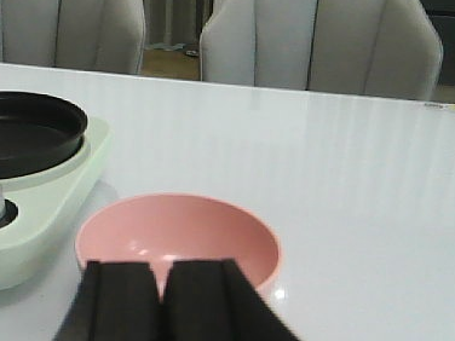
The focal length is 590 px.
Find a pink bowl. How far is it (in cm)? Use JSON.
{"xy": [160, 230], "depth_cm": 43.5}
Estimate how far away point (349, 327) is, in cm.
39.8
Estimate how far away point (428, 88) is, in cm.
117.0
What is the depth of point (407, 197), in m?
0.573
